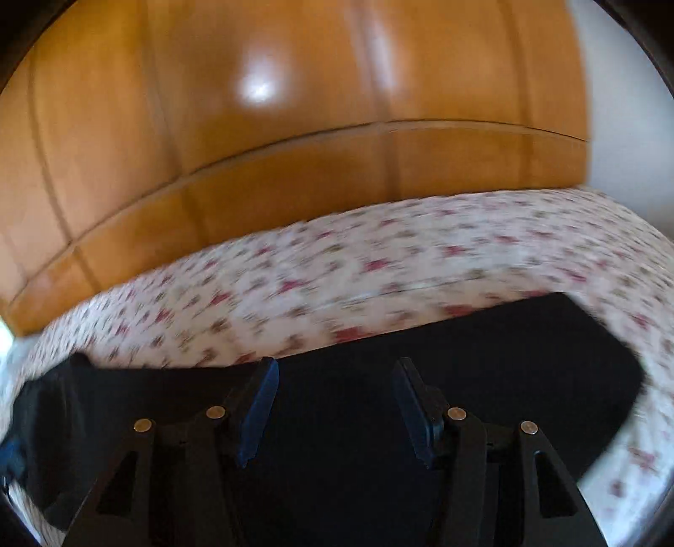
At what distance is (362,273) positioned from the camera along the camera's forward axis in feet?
0.94

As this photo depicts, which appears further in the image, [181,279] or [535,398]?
[181,279]

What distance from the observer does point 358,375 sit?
0.18m

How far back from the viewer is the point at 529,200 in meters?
0.39

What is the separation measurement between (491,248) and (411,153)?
0.25 m

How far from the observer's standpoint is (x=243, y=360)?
218 mm

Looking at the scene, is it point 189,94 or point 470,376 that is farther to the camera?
point 189,94

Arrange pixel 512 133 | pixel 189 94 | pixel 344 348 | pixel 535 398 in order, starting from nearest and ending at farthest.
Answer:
pixel 535 398
pixel 344 348
pixel 189 94
pixel 512 133

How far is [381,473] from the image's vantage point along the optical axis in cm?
12.1

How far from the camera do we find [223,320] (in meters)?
0.27

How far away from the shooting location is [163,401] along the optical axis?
183 mm

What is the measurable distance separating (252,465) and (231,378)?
0.08 metres

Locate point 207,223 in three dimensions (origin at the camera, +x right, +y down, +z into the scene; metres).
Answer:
(-0.247, -0.131, 0.452)

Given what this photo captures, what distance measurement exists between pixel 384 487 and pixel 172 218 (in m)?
0.54

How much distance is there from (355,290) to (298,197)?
26.7 centimetres

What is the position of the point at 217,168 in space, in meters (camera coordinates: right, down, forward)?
(-0.212, -0.221, 0.399)

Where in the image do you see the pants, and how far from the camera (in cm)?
(485,358), 16.2 cm

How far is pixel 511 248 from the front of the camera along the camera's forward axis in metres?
0.28
